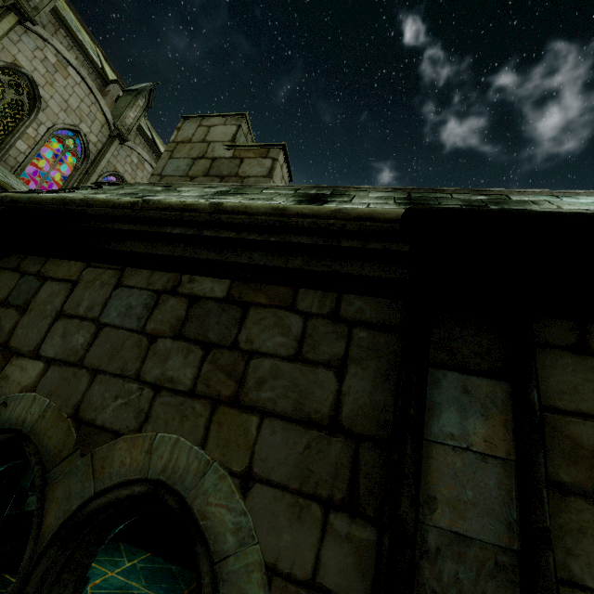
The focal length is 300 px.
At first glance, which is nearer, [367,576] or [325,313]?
[367,576]

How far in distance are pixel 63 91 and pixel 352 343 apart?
69.9ft

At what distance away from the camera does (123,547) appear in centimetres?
630

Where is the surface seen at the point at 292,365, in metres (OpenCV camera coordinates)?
(-0.02, 0.37, 1.61)

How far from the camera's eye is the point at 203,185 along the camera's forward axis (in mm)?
4184

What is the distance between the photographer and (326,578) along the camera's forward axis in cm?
121

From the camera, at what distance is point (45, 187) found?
26344 mm

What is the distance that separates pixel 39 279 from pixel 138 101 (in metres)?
22.8

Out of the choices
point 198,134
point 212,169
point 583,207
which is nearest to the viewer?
point 583,207

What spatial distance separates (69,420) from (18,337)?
846 mm

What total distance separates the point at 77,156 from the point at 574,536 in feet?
72.5

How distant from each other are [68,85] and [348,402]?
21.8 metres

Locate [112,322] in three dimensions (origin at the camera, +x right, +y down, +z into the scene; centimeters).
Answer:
(-123, 17, 198)

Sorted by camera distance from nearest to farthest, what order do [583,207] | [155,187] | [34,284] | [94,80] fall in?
[34,284] < [583,207] < [155,187] < [94,80]

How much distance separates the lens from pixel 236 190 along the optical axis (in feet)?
12.4

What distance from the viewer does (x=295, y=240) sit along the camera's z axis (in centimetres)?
175

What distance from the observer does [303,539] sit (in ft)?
4.18

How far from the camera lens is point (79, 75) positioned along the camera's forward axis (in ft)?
52.0

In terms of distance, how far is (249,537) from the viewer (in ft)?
4.29

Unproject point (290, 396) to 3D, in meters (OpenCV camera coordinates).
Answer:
(-0.03, 0.52, 1.54)

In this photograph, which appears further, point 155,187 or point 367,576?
point 155,187

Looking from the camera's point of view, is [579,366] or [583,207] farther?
[583,207]

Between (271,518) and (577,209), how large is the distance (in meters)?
3.35
